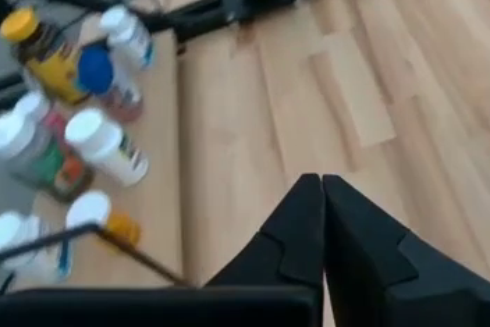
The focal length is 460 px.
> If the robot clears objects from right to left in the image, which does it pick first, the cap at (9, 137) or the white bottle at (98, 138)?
The white bottle
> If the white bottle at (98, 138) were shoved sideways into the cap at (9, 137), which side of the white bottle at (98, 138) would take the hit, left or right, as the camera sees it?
Left
